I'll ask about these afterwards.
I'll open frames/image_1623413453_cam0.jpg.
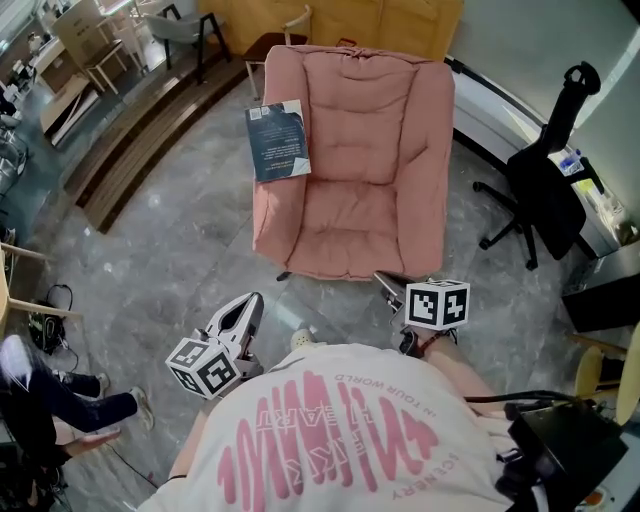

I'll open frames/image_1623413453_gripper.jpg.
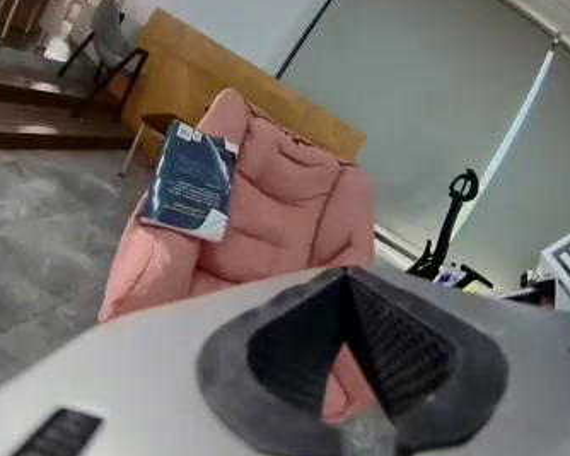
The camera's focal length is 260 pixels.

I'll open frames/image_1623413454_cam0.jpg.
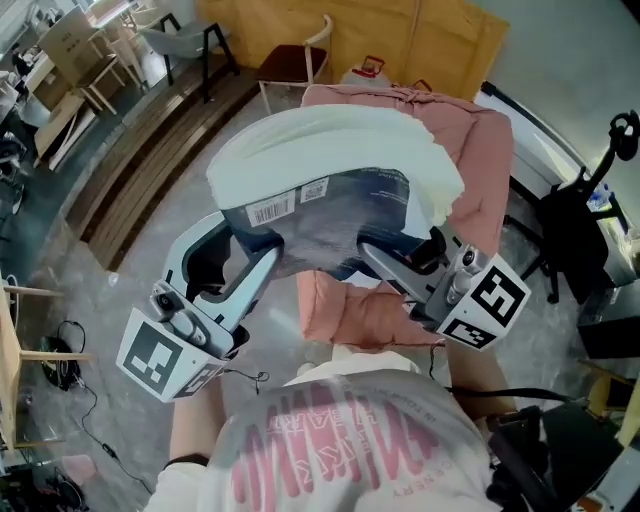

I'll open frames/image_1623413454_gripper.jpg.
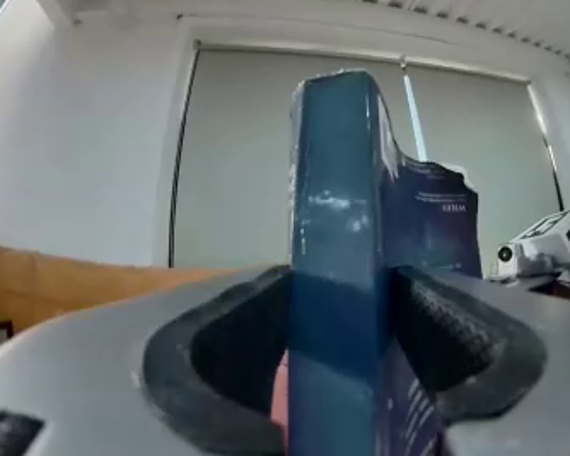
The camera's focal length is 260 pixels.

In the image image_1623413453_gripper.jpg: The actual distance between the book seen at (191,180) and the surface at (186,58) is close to 158 centimeters.
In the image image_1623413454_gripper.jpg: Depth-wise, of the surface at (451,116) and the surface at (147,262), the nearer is the surface at (147,262).
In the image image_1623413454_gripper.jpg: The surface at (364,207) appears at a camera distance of 10 centimeters.
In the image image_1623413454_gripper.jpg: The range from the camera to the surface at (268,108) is 167 centimeters.
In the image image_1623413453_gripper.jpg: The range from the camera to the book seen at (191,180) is 58 centimeters.
